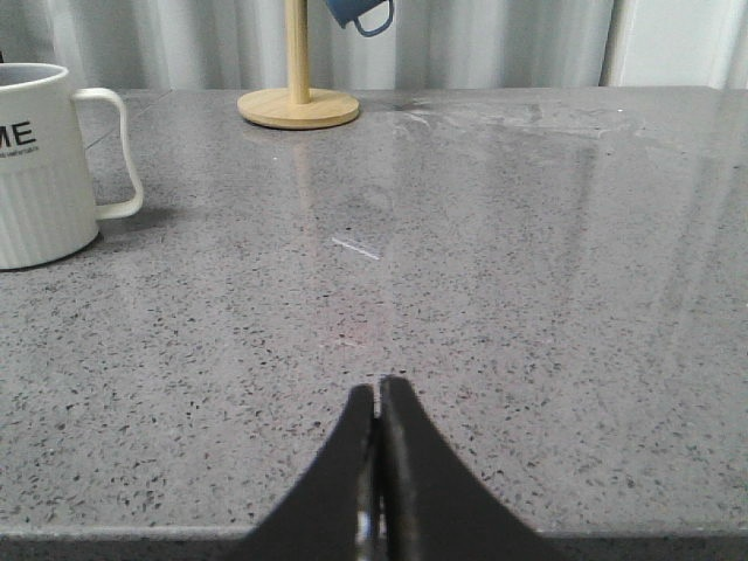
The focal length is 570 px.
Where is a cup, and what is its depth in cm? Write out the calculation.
Location: (50, 213)
Edge pixels: (71, 85), (71, 253)
Span in pixels = 253 - 85 = 168 px
Real span ≈ 9.1 cm
Distance = focal length · real span / span in pixels = 570 · 9.1 / 168 = 30.9 cm
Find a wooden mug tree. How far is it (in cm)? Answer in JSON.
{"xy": [297, 108], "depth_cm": 58.7}
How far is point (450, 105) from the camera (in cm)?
65.4
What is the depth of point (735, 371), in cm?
24.1
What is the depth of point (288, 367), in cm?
24.2
